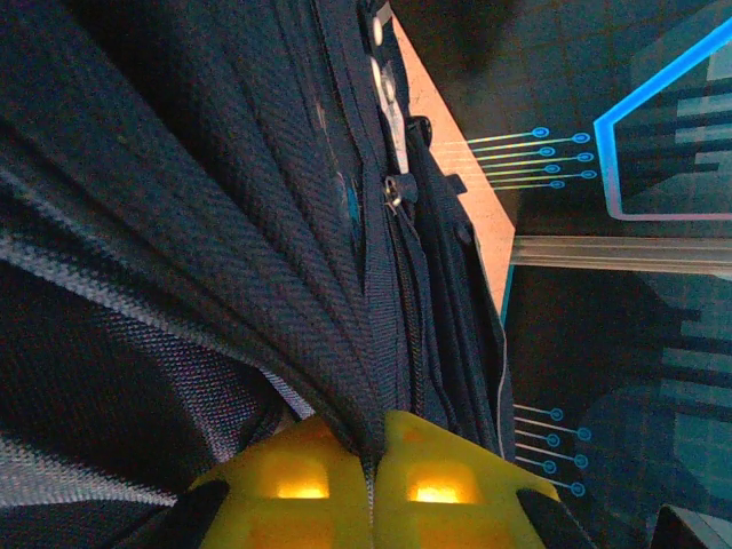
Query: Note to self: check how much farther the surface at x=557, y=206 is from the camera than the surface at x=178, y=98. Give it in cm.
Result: about 56.6 cm
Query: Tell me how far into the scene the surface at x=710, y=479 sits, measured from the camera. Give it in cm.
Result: about 54.1 cm
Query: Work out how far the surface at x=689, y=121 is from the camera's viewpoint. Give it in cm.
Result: about 42.4 cm
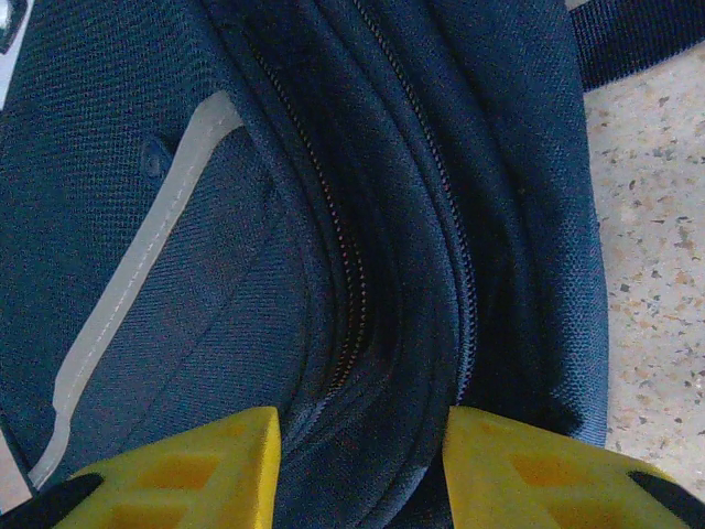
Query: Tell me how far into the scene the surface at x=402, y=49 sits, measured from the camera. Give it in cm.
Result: about 8.0 cm
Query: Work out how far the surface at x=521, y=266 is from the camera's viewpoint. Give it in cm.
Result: about 8.3 cm
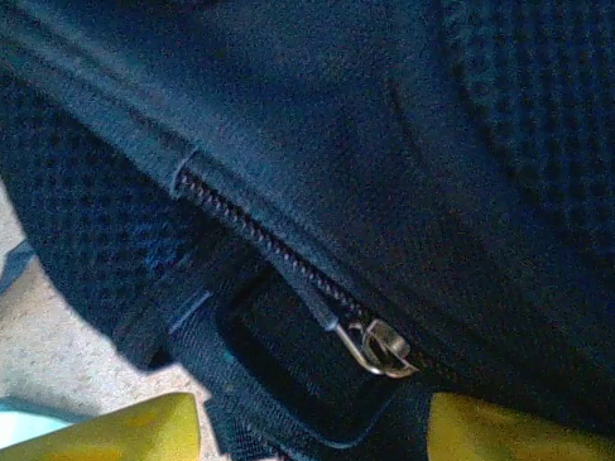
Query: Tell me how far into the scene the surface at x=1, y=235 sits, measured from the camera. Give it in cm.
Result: about 29.1 cm
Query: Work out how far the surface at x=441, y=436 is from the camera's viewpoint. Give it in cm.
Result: about 8.3 cm
